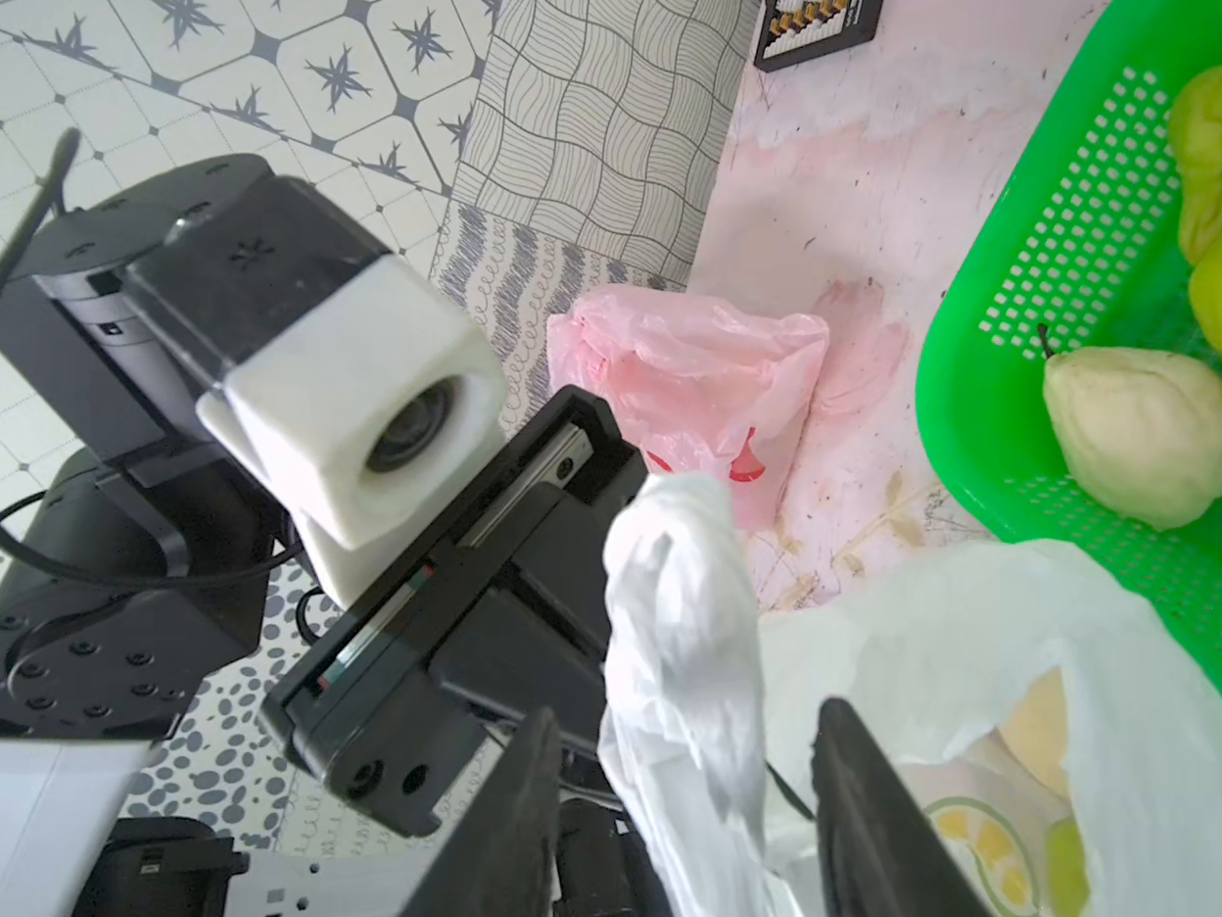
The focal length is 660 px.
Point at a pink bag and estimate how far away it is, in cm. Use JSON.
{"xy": [702, 371], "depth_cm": 47.0}
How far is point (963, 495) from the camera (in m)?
0.312
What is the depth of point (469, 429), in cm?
12.9
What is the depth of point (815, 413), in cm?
52.8
